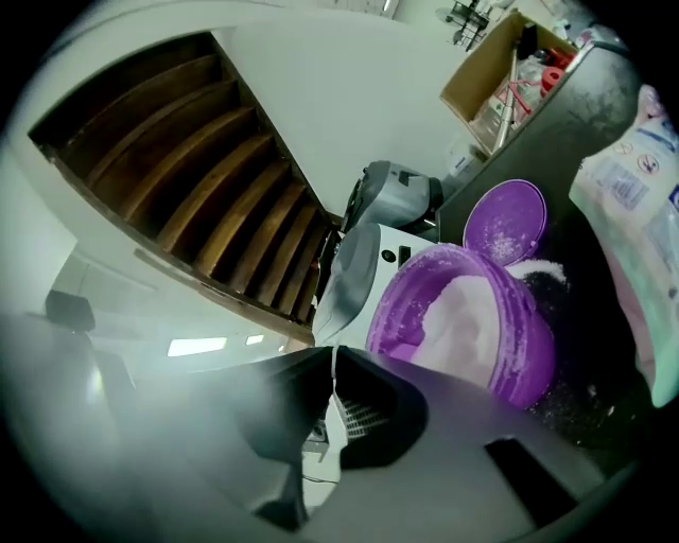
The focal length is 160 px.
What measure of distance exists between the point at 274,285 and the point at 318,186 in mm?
1071

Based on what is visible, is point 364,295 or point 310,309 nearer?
point 364,295

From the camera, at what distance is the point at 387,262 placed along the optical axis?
0.517 m

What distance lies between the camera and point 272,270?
1352 mm

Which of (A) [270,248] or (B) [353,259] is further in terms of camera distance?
(A) [270,248]

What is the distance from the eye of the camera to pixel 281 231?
1401 mm

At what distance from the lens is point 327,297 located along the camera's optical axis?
54.8 cm

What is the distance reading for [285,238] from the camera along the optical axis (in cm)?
149.3

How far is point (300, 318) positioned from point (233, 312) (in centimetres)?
69.1

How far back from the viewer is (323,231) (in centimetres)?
185.2

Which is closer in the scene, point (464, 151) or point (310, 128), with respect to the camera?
point (464, 151)

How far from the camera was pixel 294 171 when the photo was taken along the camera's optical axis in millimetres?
1364

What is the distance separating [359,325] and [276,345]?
137.10 inches

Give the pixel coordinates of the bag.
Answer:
(637, 192)

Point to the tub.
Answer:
(467, 319)

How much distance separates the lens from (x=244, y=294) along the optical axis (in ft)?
3.495

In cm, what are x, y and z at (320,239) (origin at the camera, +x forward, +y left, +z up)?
(181.0, 22.0, 33.9)

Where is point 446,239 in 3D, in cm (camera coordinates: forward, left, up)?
(36.3, -27.1, 7.5)

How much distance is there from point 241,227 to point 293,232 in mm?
583
